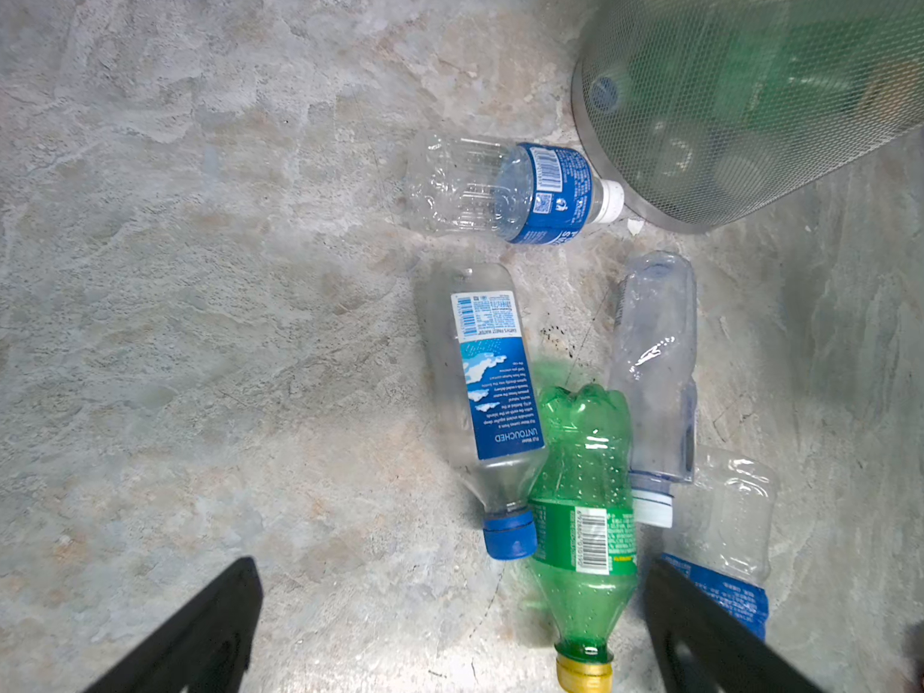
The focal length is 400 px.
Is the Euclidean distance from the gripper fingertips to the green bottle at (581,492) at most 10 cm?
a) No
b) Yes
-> a) No
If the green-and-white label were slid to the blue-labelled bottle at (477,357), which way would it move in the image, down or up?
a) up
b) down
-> a) up
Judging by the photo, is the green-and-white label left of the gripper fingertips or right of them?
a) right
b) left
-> a) right
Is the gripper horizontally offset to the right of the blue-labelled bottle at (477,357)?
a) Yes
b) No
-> b) No
